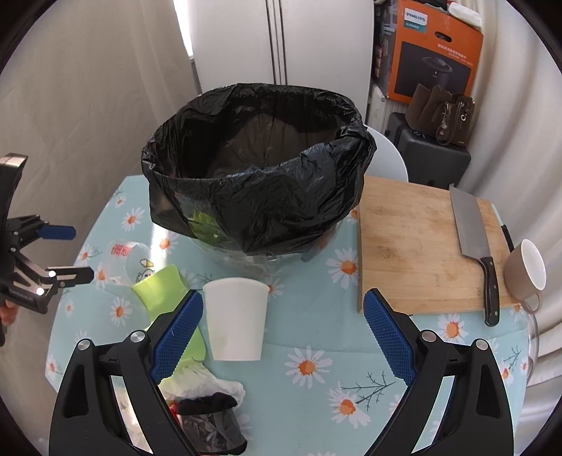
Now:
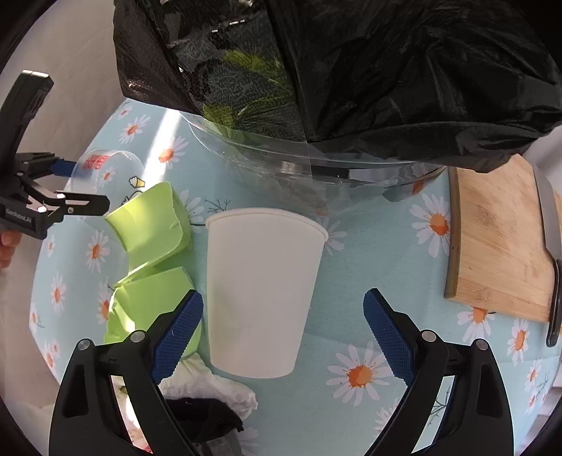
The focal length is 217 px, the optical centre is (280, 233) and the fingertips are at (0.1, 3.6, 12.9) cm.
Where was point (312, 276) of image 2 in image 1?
[262, 312]
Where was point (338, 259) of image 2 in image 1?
[280, 300]
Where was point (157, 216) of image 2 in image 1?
[168, 286]
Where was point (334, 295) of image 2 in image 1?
[280, 320]
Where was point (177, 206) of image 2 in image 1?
[182, 279]
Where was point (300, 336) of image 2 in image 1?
[260, 345]
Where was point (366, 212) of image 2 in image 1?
[293, 270]
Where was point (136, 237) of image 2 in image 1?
[154, 300]
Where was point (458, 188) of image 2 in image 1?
[361, 239]
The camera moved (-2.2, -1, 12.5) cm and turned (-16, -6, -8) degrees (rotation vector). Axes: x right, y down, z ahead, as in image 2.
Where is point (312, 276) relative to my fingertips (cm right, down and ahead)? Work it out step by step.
In image 1: (262, 312)
Lens distortion: too large to triangulate
Depth ≈ 12.3 cm
Right of the camera = (x - centre x) · depth / focal length = (312 - 280) · 12.3 / 217 = 1.8 cm
Down from the camera = (y - centre y) · depth / focal length = (276 - 233) · 12.3 / 217 = 2.4 cm
From the fingertips = (right, down, depth) - fingertips = (1.8, 2.4, 12.3) - (0.1, 3.6, 12.9) = (1.7, -1.2, -0.6) cm
Between the fingers? maybe
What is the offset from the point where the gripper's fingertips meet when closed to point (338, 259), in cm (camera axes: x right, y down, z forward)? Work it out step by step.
In image 1: (280, 300)
Lens distortion: too large to triangulate
Depth ≈ 16.2 cm
Right of the camera ≈ 4.5 cm
Down from the camera ≈ 2.0 cm
From the fingertips = (right, down, depth) - fingertips = (4.5, 2.0, 16.2) - (0.1, 3.6, 12.9) = (4.4, -1.6, 3.3) cm
Between the fingers? no
